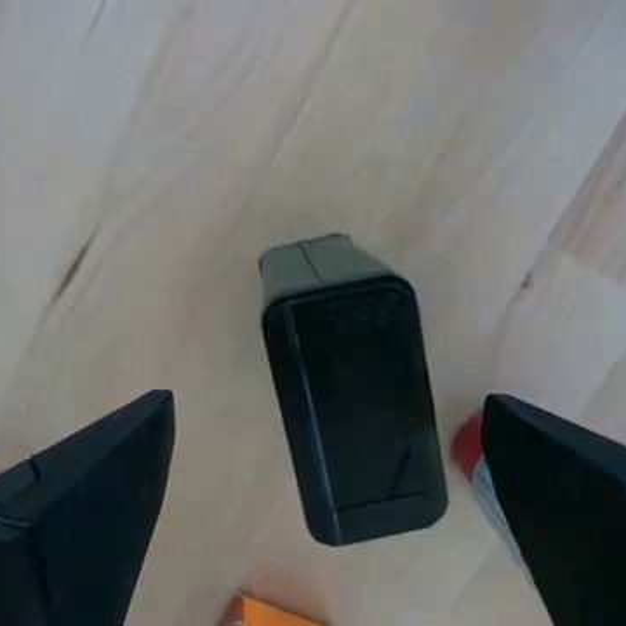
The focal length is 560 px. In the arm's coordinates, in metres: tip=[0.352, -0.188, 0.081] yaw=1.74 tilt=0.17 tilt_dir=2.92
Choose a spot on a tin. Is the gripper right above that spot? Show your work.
Tin: pixel (353, 409)
Going straight down, the gripper lands at: (323, 409)
Offset right in the image ≈ 0.006 m
Offset up in the image ≈ 0.000 m
Image right, in the arm's axes = (cos(yaw), sin(yaw)) = (cos(1.74), sin(1.74)) = (-0.168, 0.986)
Image up, in the arm's axes = (-sin(yaw), cos(yaw)) = (-0.986, -0.168)
Move = offset right * image right + offset up * image up = 0.006 * (-0.168, 0.986) + 0.000 * (-0.986, -0.168) = (-0.001, 0.006) m
New position = tip + move = (0.352, -0.188) + (-0.001, 0.006) = (0.351, -0.182) m
Distance to move = sqrt((-0.001)^2 + 0.006^2) = 0.006 m
Lined up (within 0.02 m)? 0.006 < 0.02, so yes
